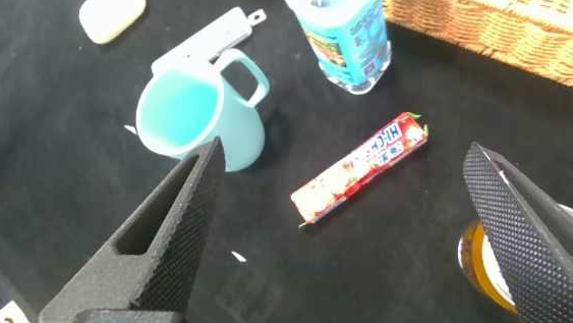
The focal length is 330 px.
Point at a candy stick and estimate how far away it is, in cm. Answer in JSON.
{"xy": [359, 167], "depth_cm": 28.4}
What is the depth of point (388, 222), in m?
0.28
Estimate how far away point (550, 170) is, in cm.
25.6
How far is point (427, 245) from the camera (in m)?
0.27
